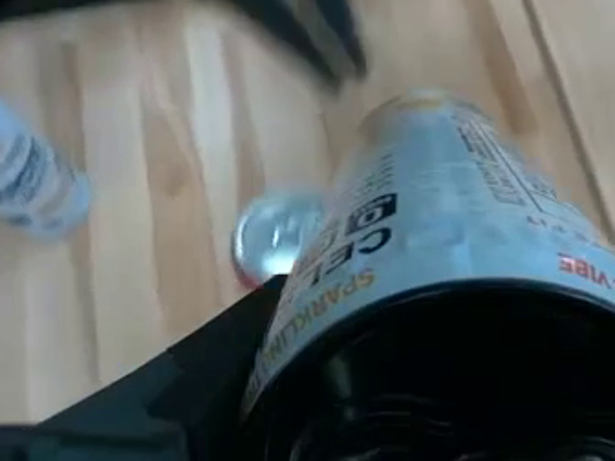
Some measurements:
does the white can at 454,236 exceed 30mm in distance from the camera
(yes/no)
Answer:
Yes
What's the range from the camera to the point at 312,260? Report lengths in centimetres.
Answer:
Somewhere near 9.0cm.
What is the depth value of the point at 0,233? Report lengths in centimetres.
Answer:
47.3cm, roughly.
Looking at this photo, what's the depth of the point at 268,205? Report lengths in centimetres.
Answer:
32.1cm or so.
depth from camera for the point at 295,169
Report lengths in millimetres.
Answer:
Approximately 464mm.
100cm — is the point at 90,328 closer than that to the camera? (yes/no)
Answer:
Yes
